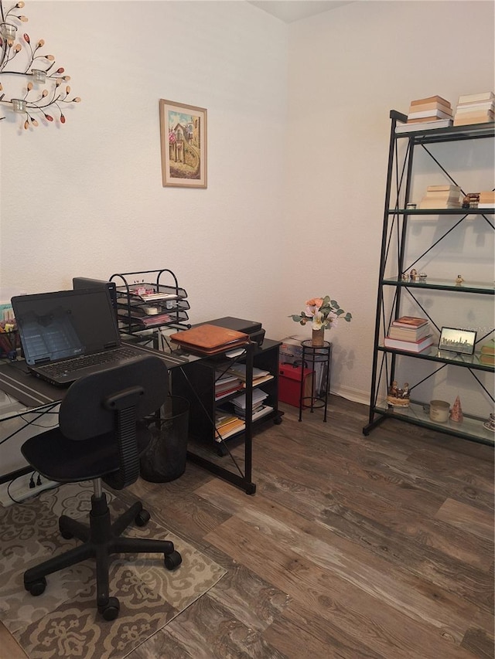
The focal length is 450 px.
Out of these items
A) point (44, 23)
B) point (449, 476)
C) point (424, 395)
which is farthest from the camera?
point (424, 395)

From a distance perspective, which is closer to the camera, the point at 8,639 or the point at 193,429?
the point at 8,639

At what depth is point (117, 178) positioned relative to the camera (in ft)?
7.89

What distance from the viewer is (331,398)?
3467mm

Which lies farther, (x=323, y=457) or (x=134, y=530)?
(x=323, y=457)

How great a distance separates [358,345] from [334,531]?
160 centimetres

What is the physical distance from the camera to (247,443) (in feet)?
7.45

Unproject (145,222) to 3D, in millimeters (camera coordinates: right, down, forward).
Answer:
(-582, -616, 2582)

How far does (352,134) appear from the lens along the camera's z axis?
10.3 ft

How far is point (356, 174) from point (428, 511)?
86.5 inches

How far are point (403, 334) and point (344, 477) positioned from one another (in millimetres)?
928

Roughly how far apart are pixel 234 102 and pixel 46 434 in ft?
7.86

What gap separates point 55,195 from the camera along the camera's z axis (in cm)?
216

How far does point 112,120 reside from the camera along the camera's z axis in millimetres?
2330

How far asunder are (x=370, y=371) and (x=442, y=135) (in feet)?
5.29

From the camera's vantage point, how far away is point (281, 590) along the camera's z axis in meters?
1.71

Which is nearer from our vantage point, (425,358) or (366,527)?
(366,527)

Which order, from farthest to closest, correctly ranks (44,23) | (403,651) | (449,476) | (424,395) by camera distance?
1. (424,395)
2. (449,476)
3. (44,23)
4. (403,651)

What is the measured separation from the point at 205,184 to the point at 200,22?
2.97 feet

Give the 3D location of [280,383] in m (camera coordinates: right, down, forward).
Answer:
(0.24, 0.40, 3.36)

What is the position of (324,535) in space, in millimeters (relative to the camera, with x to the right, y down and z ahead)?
(340, 913, 1994)

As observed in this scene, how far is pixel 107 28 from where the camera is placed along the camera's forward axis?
2.23m

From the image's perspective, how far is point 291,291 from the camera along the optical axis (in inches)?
145
